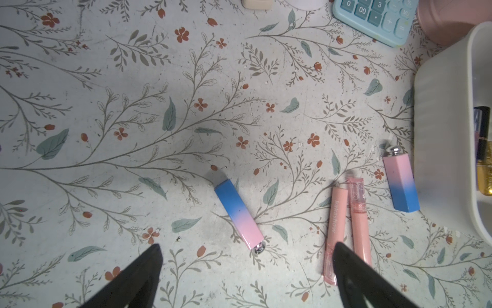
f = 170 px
Q: Pulling the pink tubes at <337, 221> toward the side edge of the photo it's closest to: right or left?
[1] left
[2] right
A: 2
Q: Would lifting the pink tubes at <337, 221> straight up in the picture leave it on the left side of the image?
[1] no
[2] yes
A: 1
